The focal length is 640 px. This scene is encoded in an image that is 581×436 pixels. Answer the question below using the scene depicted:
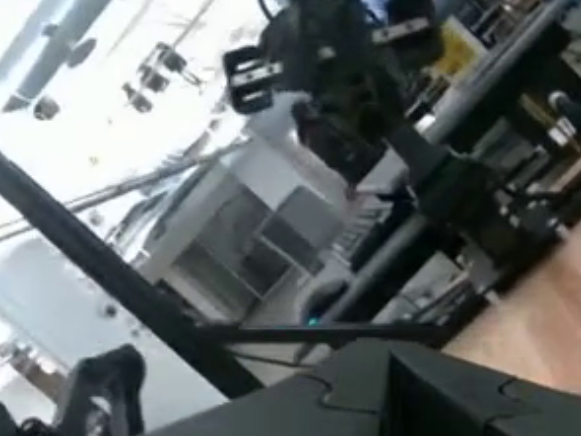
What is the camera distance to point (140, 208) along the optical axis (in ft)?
15.780

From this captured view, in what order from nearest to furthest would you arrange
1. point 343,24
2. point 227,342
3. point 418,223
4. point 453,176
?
point 343,24, point 453,176, point 227,342, point 418,223

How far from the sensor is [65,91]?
4411 mm

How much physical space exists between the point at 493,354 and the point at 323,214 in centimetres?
331.2

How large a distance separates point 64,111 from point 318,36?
424.2 cm

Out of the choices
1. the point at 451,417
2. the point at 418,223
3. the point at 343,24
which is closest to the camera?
the point at 451,417

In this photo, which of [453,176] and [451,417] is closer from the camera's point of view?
[451,417]

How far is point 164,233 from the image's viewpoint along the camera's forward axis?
4.831 meters

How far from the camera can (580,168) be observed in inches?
31.14

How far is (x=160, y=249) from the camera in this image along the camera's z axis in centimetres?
482.9

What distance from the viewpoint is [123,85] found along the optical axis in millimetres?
4510

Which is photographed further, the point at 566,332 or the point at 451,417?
the point at 566,332

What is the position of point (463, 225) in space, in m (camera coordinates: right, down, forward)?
(0.207, 0.010, 0.754)

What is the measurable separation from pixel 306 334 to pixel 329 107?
335 millimetres

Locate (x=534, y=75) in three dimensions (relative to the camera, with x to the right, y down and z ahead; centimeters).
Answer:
(44.7, -25.8, 116.4)

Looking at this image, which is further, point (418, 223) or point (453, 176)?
point (418, 223)

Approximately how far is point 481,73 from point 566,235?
624 millimetres

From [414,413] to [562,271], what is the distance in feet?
2.057

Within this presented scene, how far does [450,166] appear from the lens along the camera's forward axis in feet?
2.337

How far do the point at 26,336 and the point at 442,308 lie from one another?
4369mm

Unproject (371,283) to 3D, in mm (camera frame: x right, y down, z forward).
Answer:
(143, 115, 1115)

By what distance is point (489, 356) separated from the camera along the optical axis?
25.14 inches

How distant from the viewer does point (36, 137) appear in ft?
14.430
